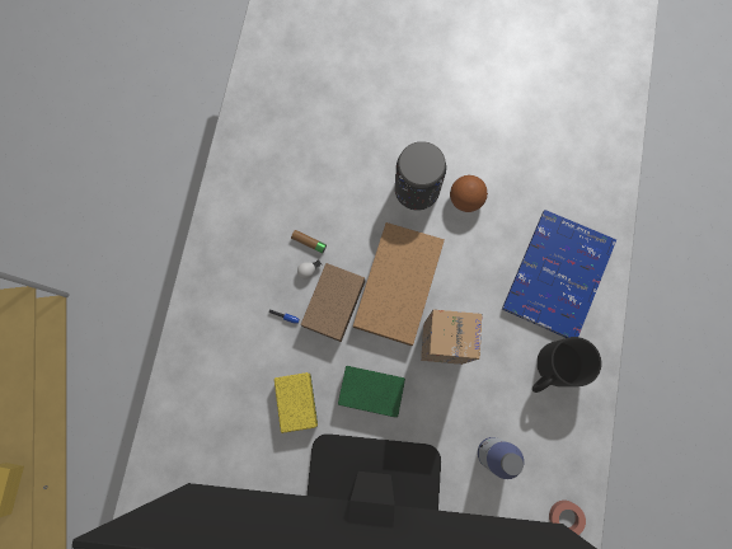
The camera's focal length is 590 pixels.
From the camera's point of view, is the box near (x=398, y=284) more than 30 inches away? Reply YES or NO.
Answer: YES
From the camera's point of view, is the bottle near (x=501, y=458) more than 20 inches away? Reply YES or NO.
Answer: YES
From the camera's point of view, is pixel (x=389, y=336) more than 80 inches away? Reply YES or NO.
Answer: NO
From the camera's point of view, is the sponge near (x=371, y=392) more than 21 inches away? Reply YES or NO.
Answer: YES
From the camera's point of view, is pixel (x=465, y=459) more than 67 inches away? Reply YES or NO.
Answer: NO
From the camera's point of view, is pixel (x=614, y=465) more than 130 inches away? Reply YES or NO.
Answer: NO
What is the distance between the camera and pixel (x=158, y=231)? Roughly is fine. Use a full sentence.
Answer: The camera's distance to pixel (x=158, y=231) comes out to 70 inches.
